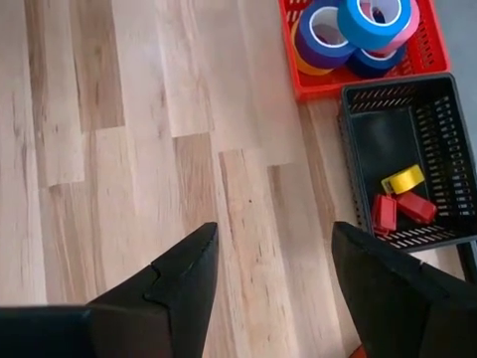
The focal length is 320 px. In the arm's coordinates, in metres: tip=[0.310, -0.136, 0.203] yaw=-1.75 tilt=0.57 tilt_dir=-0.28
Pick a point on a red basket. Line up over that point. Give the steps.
Red basket: at (425, 61)
Going straight down, the gripper lands at: (245, 242)
Gap right in the picture ≈ 0.179 m
Gap up in the picture ≈ 0.181 m
Picture right, in the arm's axes = (cos(yaw), sin(yaw)) = (cos(-1.75), sin(-1.75)) = (-0.178, -0.984)
Picture up, in the arm's axes = (-sin(yaw), cos(yaw)) = (0.984, -0.178)
Move = gap right × picture right + gap up × picture up = 0.179 × (-0.178, -0.984) + 0.181 × (0.984, -0.178) = (0.146, -0.208) m
Goal = tip + move = (0.310, -0.136) + (0.146, -0.208) = (0.456, -0.344) m
Length of the move = √(0.146² + (-0.208)²) = 0.254 m
Lined up before the move (within 0.02 m)? 0.254 ≥ 0.02, so no
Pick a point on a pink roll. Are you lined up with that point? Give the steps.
Pink roll: at (403, 36)
Going straight down, the gripper lands at: (245, 242)
Gap right in the picture ≈ 0.149 m
Gap up in the picture ≈ 0.196 m
Picture right, in the arm's axes = (cos(yaw), sin(yaw)) = (cos(-1.75), sin(-1.75)) = (-0.178, -0.984)
Picture up, in the arm's axes = (-sin(yaw), cos(yaw)) = (0.984, -0.178)
Move = gap right × picture right + gap up × picture up = 0.149 × (-0.178, -0.984) + 0.196 × (0.984, -0.178) = (0.166, -0.182) m
Goal = tip + move = (0.310, -0.136) + (0.166, -0.182) = (0.476, -0.318) m
Length of the move = √(0.166² + (-0.182)²) = 0.246 m
Lined up (within 0.02 m)? 0.246 ≥ 0.02, so no
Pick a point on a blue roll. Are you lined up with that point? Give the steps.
Blue roll: at (368, 34)
Going straight down, the gripper lands at: (245, 242)
Gap right in the picture ≈ 0.102 m
Gap up in the picture ≈ 0.179 m
Picture right, in the arm's axes = (cos(yaw), sin(yaw)) = (cos(-1.75), sin(-1.75)) = (-0.178, -0.984)
Picture up, in the arm's axes = (-sin(yaw), cos(yaw)) = (0.984, -0.178)
Move = gap right × picture right + gap up × picture up = 0.102 × (-0.178, -0.984) + 0.179 × (0.984, -0.178) = (0.158, -0.132) m
Goal = tip + move = (0.310, -0.136) + (0.158, -0.132) = (0.468, -0.268) m
Length of the move = √(0.158² + (-0.132)²) = 0.206 m
Lined up (within 0.02 m)? 0.206 ≥ 0.02, so no
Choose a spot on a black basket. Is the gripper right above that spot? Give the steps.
Black basket: at (400, 119)
Going straight down, the gripper lands at: (245, 242)
Gap right in the picture ≈ 0.165 m
Gap up in the picture ≈ 0.131 m
Picture right, in the arm's axes = (cos(yaw), sin(yaw)) = (cos(-1.75), sin(-1.75)) = (-0.178, -0.984)
Picture up, in the arm's axes = (-sin(yaw), cos(yaw)) = (0.984, -0.178)
Move = gap right × picture right + gap up × picture up = 0.165 × (-0.178, -0.984) + 0.131 × (0.984, -0.178) = (0.100, -0.186) m
Goal = tip + move = (0.310, -0.136) + (0.100, -0.186) = (0.410, -0.322) m
Length of the move = √(0.100² + (-0.186)²) = 0.211 m
Lined up (within 0.02 m)? 0.211 ≥ 0.02, so no
